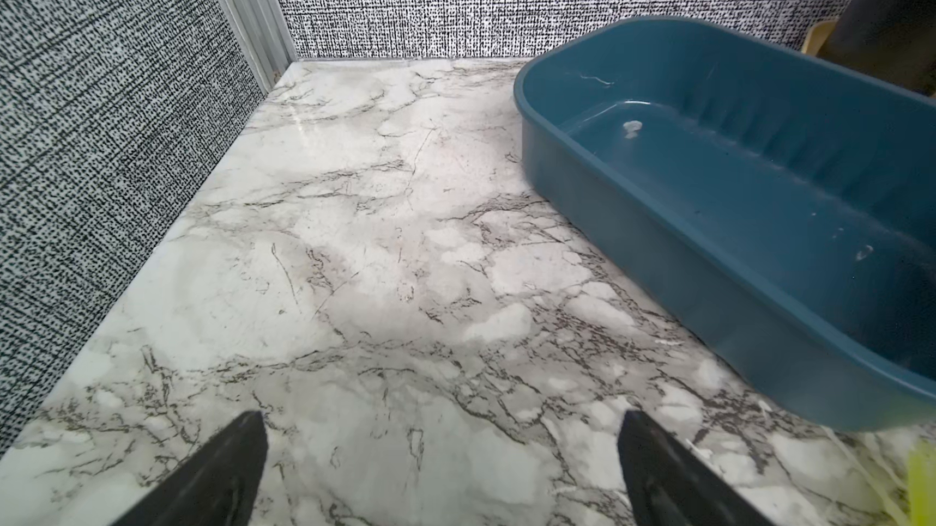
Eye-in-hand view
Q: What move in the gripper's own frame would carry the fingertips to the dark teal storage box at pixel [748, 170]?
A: 218 mm to the right, then 4 mm up, then 178 mm forward
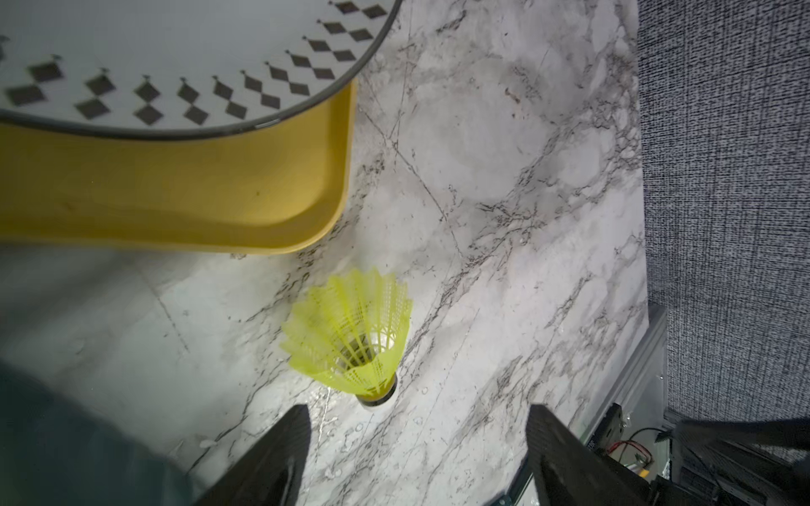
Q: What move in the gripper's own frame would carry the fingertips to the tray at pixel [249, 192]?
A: 74 mm to the left, then 55 mm up, then 65 mm forward
